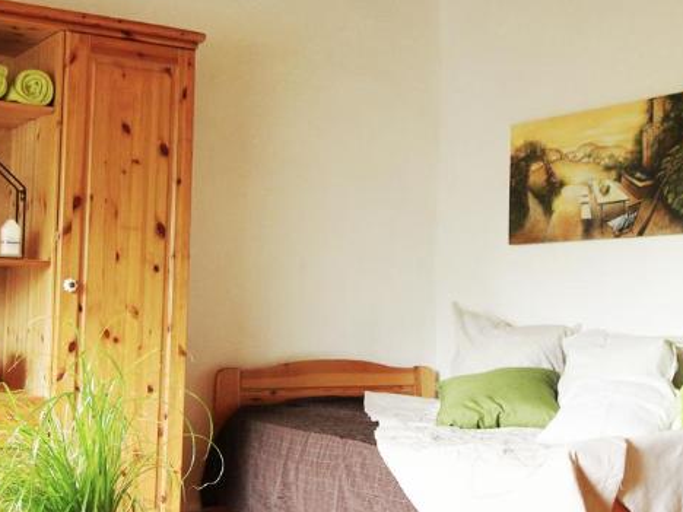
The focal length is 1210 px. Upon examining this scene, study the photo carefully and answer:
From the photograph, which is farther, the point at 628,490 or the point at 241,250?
the point at 241,250

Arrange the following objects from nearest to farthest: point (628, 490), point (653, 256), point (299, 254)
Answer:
point (628, 490) < point (653, 256) < point (299, 254)

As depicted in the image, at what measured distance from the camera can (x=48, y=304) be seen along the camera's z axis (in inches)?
162

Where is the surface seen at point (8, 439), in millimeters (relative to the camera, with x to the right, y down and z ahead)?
(-545, 300, 1973)

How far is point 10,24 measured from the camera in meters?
4.08

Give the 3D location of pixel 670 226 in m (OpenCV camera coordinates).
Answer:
(1.19, -0.11, 4.37)

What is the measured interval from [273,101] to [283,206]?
1.49 feet

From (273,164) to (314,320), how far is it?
70 cm

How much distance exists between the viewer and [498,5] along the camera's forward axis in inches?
209

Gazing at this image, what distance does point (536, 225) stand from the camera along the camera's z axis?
501 centimetres

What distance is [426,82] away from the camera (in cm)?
561

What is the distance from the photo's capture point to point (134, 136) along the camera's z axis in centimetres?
426

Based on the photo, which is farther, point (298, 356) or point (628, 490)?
point (298, 356)

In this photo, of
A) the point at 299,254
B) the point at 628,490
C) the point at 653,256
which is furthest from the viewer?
the point at 299,254

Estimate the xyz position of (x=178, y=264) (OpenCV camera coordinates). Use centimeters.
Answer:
(-58, 3, 433)

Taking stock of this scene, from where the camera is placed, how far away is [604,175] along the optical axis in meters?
4.68

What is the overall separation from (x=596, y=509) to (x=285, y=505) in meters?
1.56

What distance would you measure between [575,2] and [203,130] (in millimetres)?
1606

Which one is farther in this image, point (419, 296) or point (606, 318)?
point (419, 296)

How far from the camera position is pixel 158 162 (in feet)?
14.1

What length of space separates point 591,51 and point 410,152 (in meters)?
1.08

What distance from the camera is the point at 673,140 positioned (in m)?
4.37

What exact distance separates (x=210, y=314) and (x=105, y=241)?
3.05 feet
